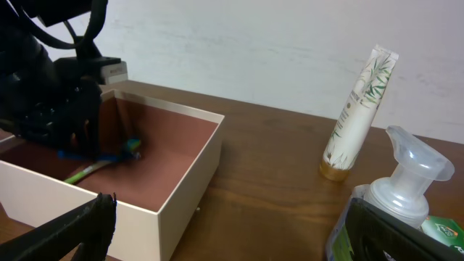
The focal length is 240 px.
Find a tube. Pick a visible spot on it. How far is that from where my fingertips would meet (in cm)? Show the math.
Where the fingertips would meet: pixel (229, 215), depth ≈ 9.5 cm
Tube: pixel (349, 134), depth ≈ 33.5 cm
Forward = object depth − fingertip depth = 33.5 − 9.5 = 24.0 cm
Right of the fingertips ≈ 17.1 cm
Down from the fingertips ≈ -2.8 cm
Total distance = √(forward² + right² + down²) = √(24.0² + 17.1² + (-2.8)²) = 29.6 cm
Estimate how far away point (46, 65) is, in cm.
21.3
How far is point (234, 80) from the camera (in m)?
0.589
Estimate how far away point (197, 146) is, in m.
0.384
